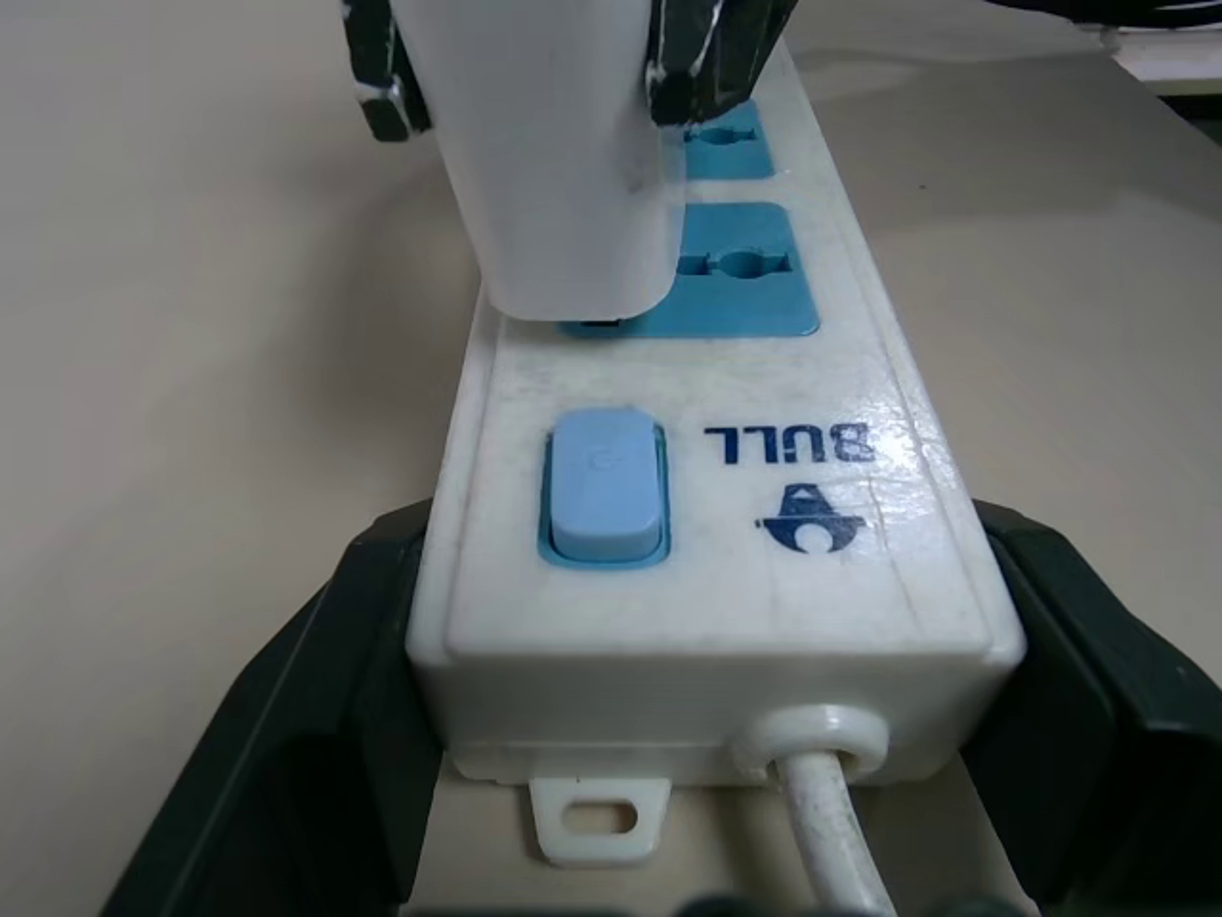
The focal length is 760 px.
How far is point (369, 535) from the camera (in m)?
0.083
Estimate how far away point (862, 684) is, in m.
0.070
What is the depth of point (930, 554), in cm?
7.3
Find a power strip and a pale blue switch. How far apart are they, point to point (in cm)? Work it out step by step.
Power strip: pixel (825, 610), depth ≈ 6.9 cm
Pale blue switch: pixel (604, 495), depth ≈ 7.5 cm
Gap across the image ≈ 2.3 cm
Depth gap = 7.5 - 6.9 = 0.6 cm
Total distance = √(gap across the image² + depth gap²) = √(2.3² + 0.6²) = 2.4 cm
